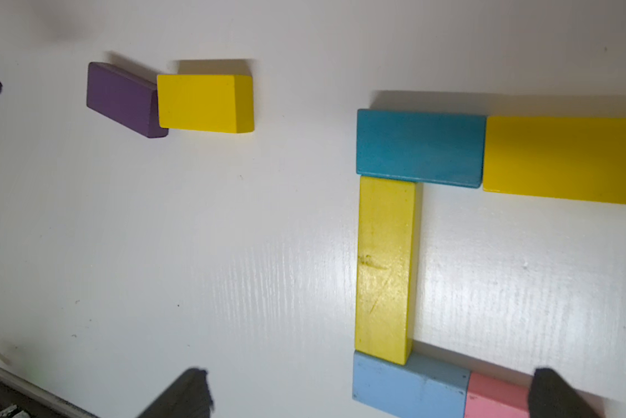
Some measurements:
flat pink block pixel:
x=496, y=417
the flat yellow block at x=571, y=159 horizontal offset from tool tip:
8 centimetres to the right
